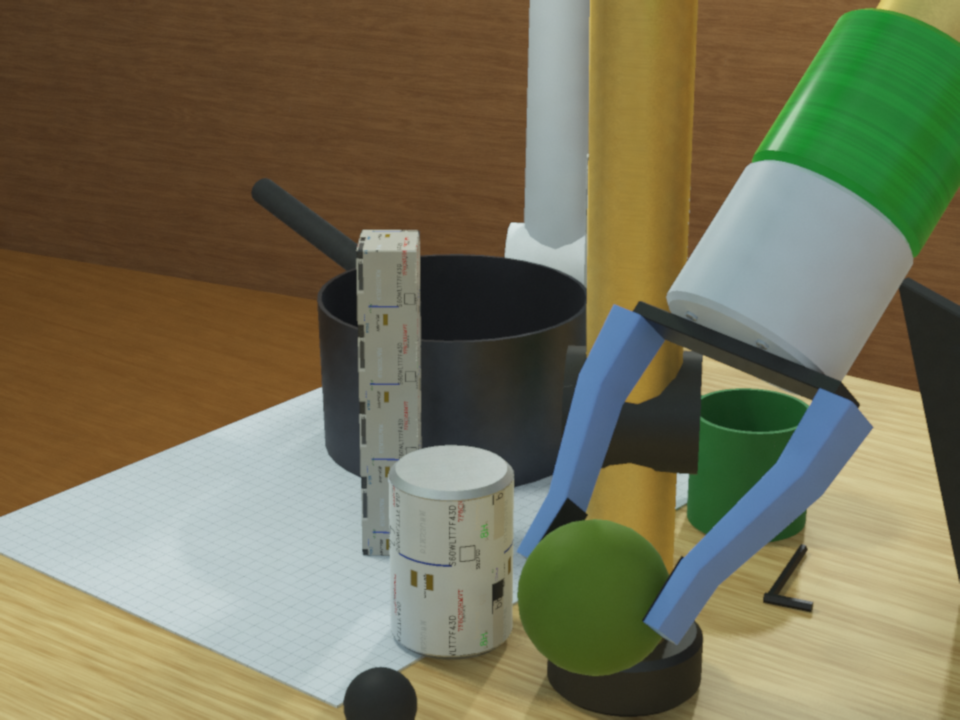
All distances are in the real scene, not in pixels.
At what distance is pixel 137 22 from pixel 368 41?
21.82 inches

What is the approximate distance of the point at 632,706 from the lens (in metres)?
1.094

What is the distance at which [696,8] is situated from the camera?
944 mm

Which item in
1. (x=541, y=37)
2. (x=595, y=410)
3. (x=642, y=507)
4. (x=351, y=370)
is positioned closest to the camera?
(x=595, y=410)

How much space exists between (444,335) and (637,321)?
2.616ft

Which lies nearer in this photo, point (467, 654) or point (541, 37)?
point (467, 654)

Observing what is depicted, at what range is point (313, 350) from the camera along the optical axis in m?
3.859

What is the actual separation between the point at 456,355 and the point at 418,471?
208mm

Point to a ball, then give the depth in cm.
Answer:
[591, 596], 68.4 cm

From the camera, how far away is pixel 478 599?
1143 millimetres

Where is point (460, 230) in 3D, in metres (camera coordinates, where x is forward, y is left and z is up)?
(3.938, 0.039, 0.262)

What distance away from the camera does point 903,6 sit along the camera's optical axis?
2.400 ft

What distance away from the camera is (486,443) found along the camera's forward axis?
1367mm

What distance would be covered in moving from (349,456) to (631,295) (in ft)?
1.459

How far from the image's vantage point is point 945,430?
1165mm

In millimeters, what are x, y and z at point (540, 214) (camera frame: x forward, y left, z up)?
(1536, -48, 115)

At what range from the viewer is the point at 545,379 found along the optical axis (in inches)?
54.04

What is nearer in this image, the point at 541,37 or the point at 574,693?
the point at 574,693

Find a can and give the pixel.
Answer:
[451,551]
